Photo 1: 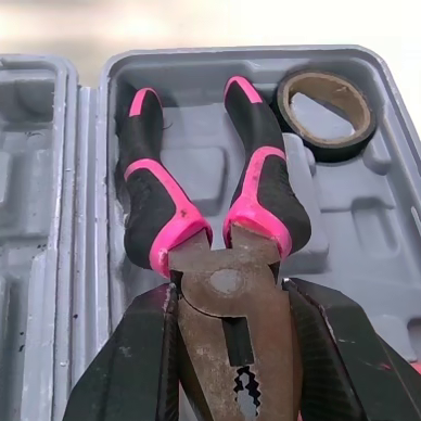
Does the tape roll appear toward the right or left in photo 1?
right
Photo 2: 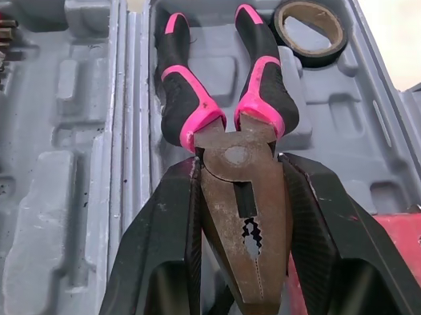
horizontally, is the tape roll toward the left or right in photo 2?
right
